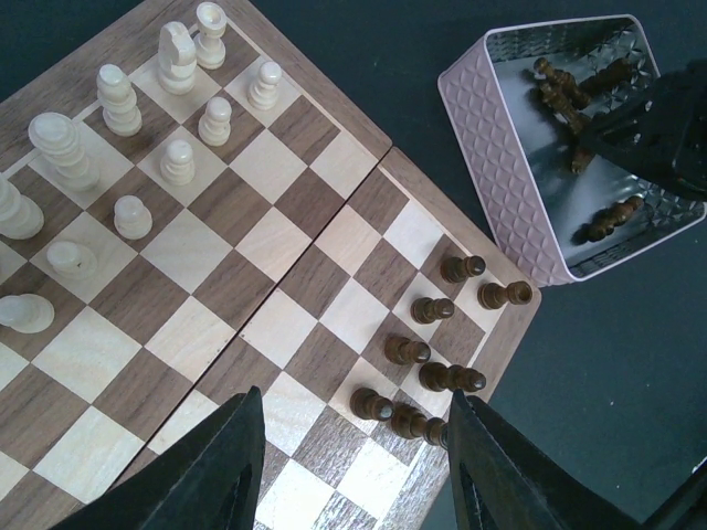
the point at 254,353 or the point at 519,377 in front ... The point at 254,353
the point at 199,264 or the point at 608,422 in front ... The point at 199,264
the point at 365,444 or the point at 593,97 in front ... The point at 365,444
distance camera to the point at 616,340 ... 34.6 cm
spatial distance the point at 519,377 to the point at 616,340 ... 10.6 cm
